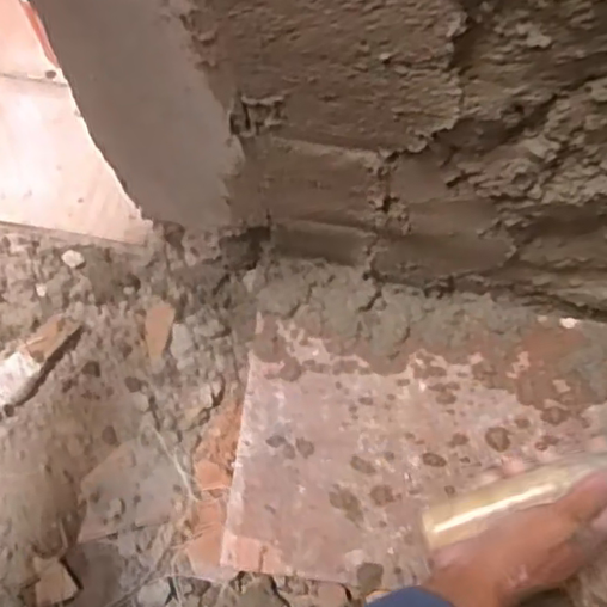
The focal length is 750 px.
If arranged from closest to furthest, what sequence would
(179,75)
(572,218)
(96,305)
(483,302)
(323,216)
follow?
(179,75) < (572,218) < (323,216) < (483,302) < (96,305)

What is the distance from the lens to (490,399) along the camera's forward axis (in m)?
0.667

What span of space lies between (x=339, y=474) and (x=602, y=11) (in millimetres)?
410

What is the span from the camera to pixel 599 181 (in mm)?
505

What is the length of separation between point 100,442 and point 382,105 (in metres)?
0.417

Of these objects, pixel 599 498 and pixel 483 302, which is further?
pixel 483 302

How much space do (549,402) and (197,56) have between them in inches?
16.50

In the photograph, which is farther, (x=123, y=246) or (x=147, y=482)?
(x=123, y=246)

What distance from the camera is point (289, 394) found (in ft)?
2.189

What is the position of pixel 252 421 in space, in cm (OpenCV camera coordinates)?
(-4.5, 10.7, 66.8)

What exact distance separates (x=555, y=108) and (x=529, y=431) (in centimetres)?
30.9

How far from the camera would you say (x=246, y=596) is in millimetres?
631

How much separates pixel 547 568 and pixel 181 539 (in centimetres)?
34.9

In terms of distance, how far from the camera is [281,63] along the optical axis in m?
0.460

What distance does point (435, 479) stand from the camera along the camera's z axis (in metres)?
0.639

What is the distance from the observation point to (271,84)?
0.479 meters

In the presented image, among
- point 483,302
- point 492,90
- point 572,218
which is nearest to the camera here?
point 492,90

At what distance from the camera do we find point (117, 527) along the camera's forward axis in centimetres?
67.2

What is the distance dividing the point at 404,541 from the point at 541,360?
210mm

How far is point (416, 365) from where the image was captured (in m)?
0.675

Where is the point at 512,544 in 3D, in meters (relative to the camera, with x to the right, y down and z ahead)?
(0.130, 0.150, 0.447)

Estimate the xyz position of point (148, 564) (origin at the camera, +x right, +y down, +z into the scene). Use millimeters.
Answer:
(-139, 234, 657)

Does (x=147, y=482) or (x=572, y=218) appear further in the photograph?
(x=147, y=482)
